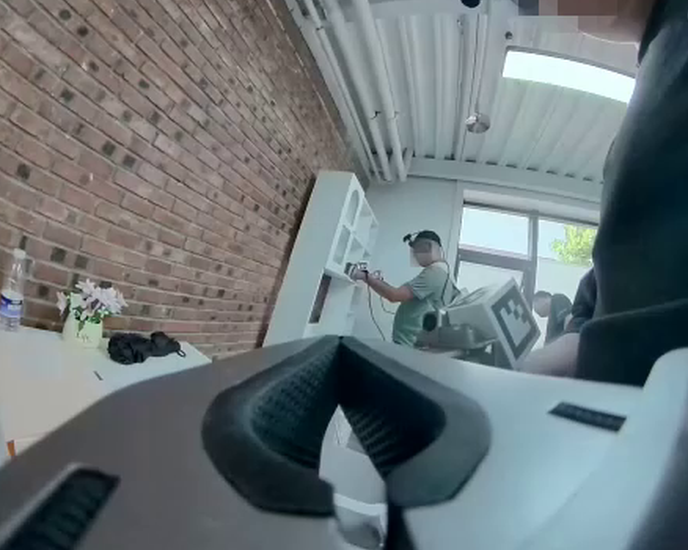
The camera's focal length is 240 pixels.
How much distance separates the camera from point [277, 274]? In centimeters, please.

151.1cm

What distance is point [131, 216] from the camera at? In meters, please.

0.614m

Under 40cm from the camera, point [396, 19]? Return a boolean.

false

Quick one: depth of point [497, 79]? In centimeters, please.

127.4cm

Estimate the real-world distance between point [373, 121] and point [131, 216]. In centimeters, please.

176.7cm

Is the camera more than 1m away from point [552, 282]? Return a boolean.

true

